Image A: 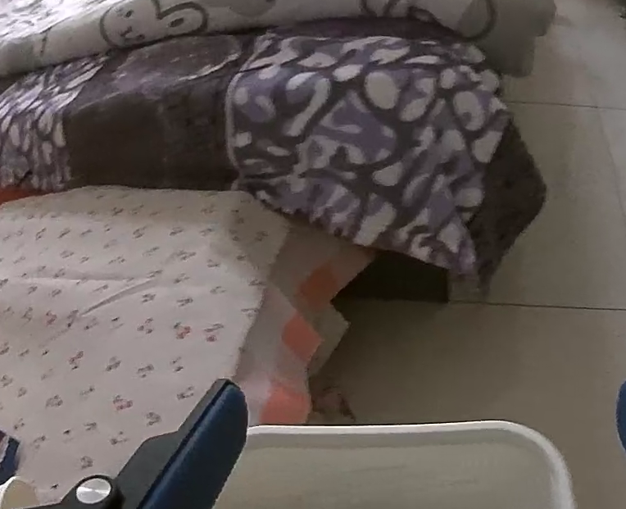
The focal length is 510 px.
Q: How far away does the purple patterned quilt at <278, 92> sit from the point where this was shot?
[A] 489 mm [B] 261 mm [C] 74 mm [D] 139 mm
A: A
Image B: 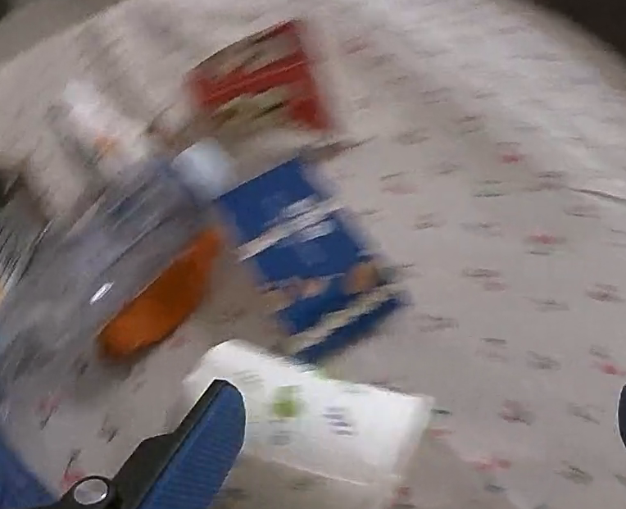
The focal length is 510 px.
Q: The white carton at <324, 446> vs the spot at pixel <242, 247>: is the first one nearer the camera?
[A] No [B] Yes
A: B
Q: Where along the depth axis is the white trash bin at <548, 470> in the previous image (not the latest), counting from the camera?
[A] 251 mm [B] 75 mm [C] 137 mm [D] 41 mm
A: A
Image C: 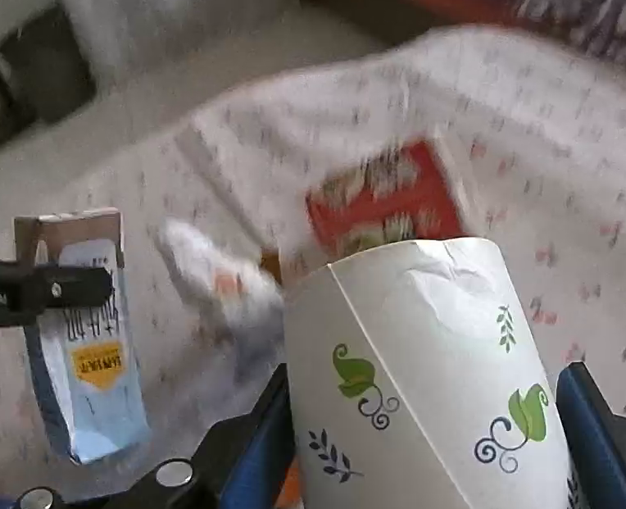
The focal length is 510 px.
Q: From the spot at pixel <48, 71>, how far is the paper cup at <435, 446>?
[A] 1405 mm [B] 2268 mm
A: A
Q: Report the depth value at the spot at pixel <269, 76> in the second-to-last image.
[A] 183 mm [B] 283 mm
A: B
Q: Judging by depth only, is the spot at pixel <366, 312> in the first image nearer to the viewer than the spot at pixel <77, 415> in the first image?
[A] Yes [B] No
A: B
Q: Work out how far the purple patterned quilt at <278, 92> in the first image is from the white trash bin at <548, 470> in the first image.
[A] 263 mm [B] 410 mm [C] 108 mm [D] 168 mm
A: B
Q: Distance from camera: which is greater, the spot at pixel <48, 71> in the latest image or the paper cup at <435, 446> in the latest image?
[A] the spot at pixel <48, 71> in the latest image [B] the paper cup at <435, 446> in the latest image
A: A
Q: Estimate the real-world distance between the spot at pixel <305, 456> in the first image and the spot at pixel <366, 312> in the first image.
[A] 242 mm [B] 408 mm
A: B
